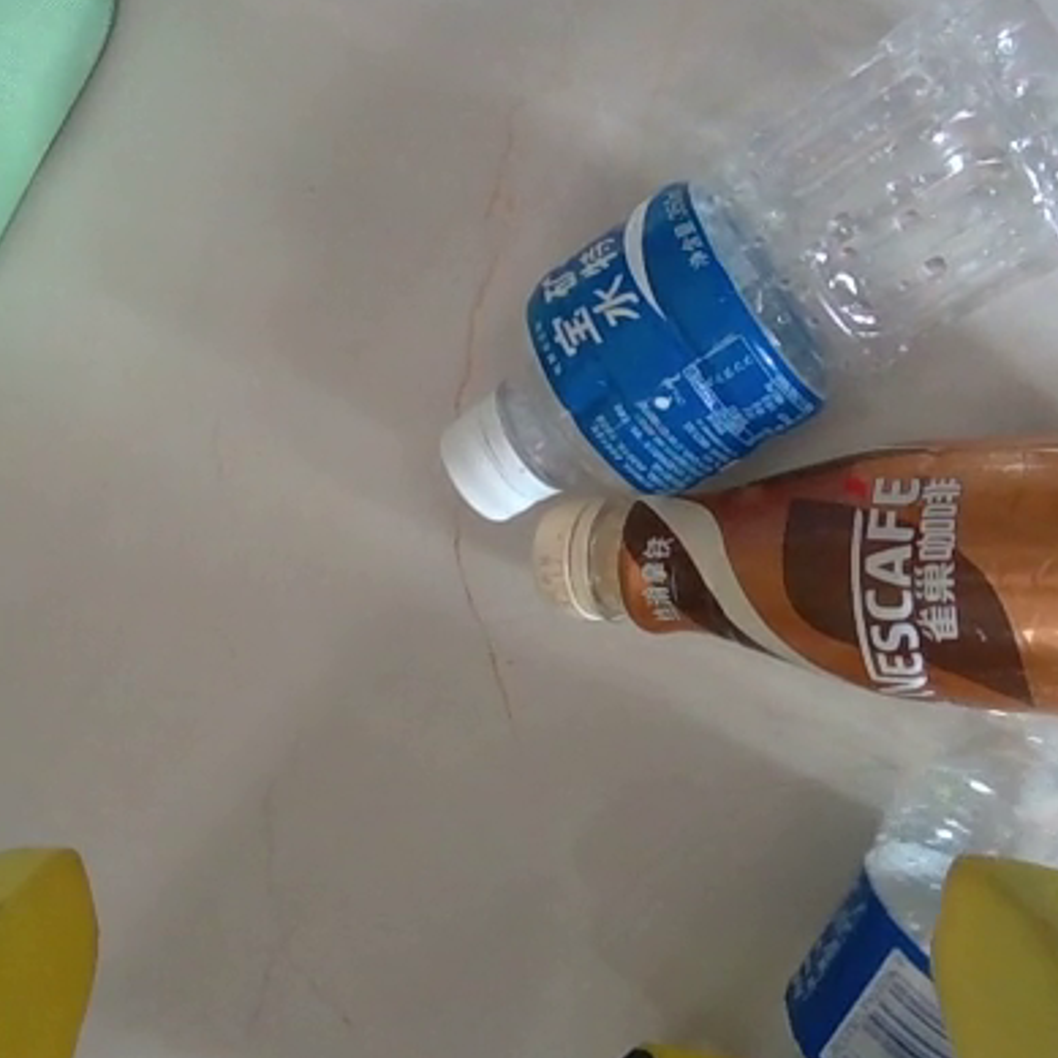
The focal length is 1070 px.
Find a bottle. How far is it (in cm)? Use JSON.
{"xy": [936, 180], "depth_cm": 21.0}
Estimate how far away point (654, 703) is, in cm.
30.2
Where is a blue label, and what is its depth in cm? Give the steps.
Position in the image: (654, 352)
Endpoints: (593, 244), (730, 463)
Span in the image = √((730 − 593)² + (463 − 244)²) = 258 px
Physical span ≈ 5.9 cm
Depth = focal length × physical span / span in the image = 1070 × 5.9 / 258 = 24.5 cm
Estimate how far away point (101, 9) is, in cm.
37.4
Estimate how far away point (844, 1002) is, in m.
0.232
